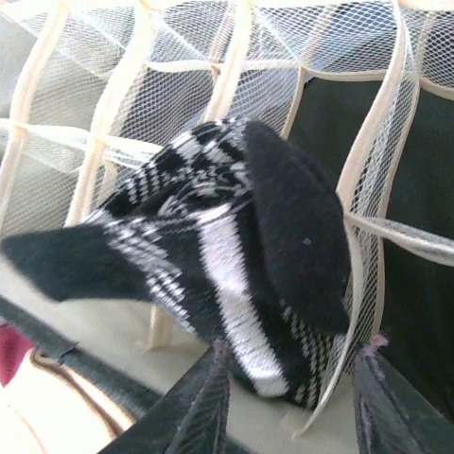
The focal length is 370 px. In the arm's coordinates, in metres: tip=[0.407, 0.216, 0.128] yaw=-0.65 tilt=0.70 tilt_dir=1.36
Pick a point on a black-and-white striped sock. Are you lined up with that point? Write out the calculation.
Black-and-white striped sock: at (213, 274)
Going straight down, the gripper lands at: (318, 347)
Offset right in the image ≈ -0.023 m
Offset up in the image ≈ 0.023 m
Image right, in the arm's axes = (cos(yaw), sin(yaw)) = (cos(-0.65), sin(-0.65)) = (0.796, -0.605)
Image up, in the arm's axes = (-sin(yaw), cos(yaw)) = (0.605, 0.796)
Move = offset right · image right + offset up · image up = -0.023 · (0.796, -0.605) + 0.023 · (0.605, 0.796) = (-0.004, 0.032) m
New position = tip + move = (0.407, 0.216) + (-0.004, 0.032) = (0.403, 0.248) m
Distance to move = √((-0.004)² + 0.032²) = 0.032 m
Lined up (within 0.02 m)? 0.032 ≥ 0.02, so no
